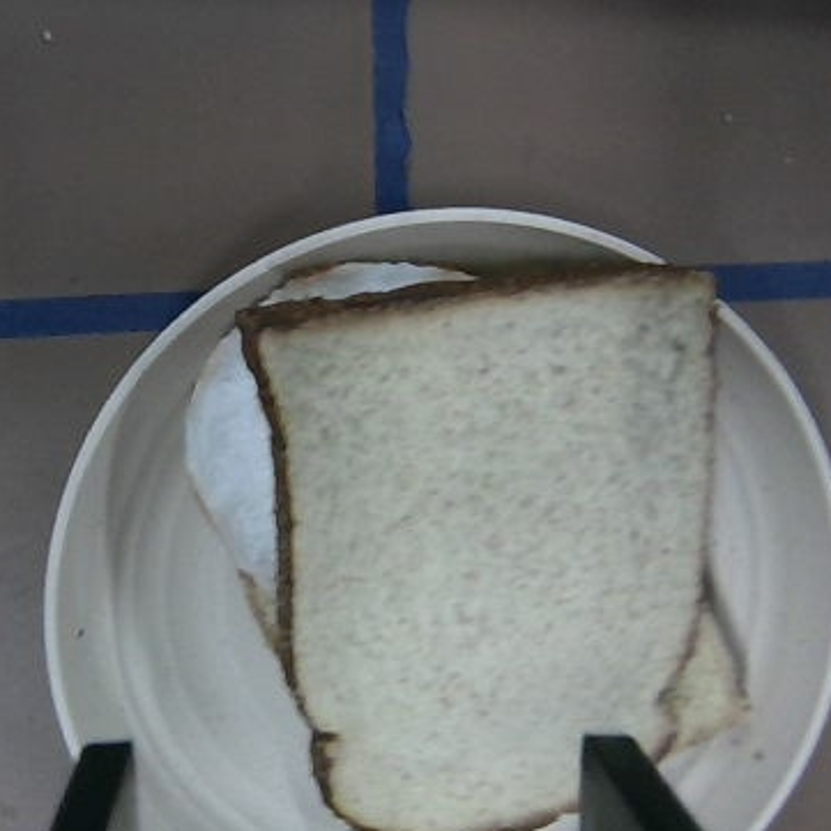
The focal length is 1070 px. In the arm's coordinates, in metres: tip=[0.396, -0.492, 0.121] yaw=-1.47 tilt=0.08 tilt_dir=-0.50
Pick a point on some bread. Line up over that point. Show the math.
Bread: at (493, 443)
Going straight down, the gripper lands at: (315, 644)
Offset right in the picture ≈ 0.040 m
Offset up in the picture ≈ 0.044 m
Picture right, in the arm's axes = (cos(yaw), sin(yaw)) = (cos(-1.47), sin(-1.47)) = (0.101, -0.995)
Picture up, in the arm's axes = (-sin(yaw), cos(yaw)) = (0.995, 0.101)
Move = offset right × picture right + offset up × picture up = 0.040 × (0.101, -0.995) + 0.044 × (0.995, 0.101) = (0.048, -0.035) m
New position = tip + move = (0.396, -0.492) + (0.048, -0.035) = (0.444, -0.527) m
Distance to move = √(0.048² + (-0.035)²) = 0.059 m
Already lined up (within 0.02 m)? 0.059 ≥ 0.02, so no
